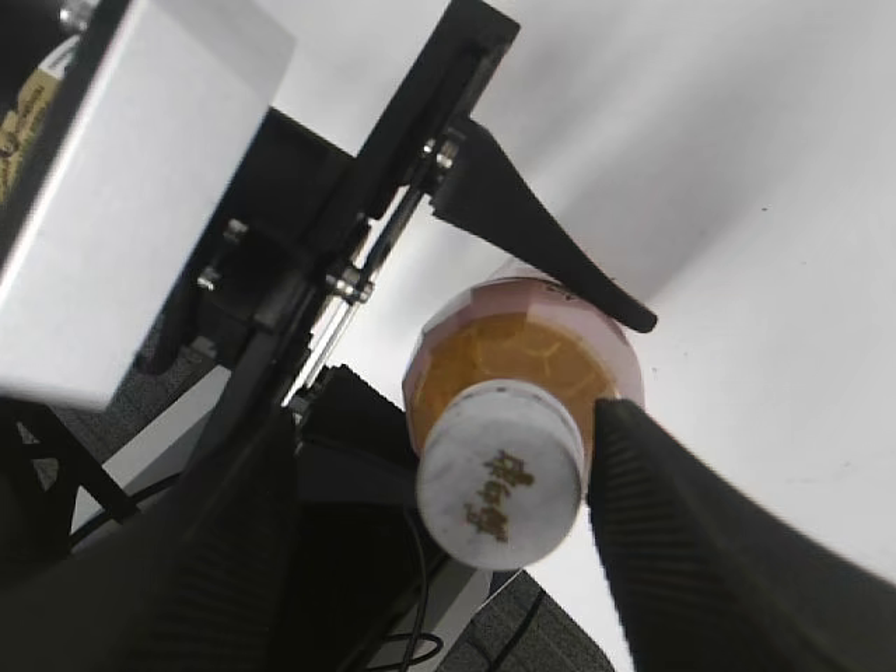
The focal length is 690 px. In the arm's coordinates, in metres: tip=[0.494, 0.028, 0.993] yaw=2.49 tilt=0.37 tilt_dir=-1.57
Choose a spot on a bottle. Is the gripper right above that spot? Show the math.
Bottle: pixel (511, 367)
Going straight down, the gripper lands at: (445, 453)
Gap right in the picture ≈ 0.007 m
Gap up in the picture ≈ 0.007 m
Picture right, in the arm's axes = (cos(yaw), sin(yaw)) = (cos(2.49), sin(2.49)) = (-0.795, 0.606)
Picture up, in the arm's axes = (-sin(yaw), cos(yaw)) = (-0.606, -0.795)
Move = gap right × picture right + gap up × picture up = 0.007 × (-0.795, 0.606) + 0.007 × (-0.606, -0.795) = (-0.010, -0.001) m
Target = tip + move = (0.494, 0.028) + (-0.010, -0.001) = (0.484, 0.027) m
Length of the move = √((-0.010)² + (-0.001)²) = 0.010 m
Lined up (within 0.02 m)? 0.010 < 0.02, so yes
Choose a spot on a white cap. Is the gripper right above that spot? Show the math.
White cap: pixel (501, 465)
Going straight down, the gripper lands at: (445, 453)
Gap right in the picture ≈ 0.010 m
Gap up in the picture ≈ -0.002 m
Picture right, in the arm's axes = (cos(yaw), sin(yaw)) = (cos(2.49), sin(2.49)) = (-0.795, 0.606)
Picture up, in the arm's axes = (-sin(yaw), cos(yaw)) = (-0.606, -0.795)
Move = gap right × picture right + gap up × picture up = 0.010 × (-0.795, 0.606) + (-0.002) × (-0.606, -0.795) = (-0.007, 0.008) m
Target = tip + move = (0.494, 0.028) + (-0.007, 0.008) = (0.487, 0.036) m
Length of the move = √((-0.007)² + 0.008²) = 0.011 m
Lined up (within 0.02 m)? 0.011 < 0.02, so yes
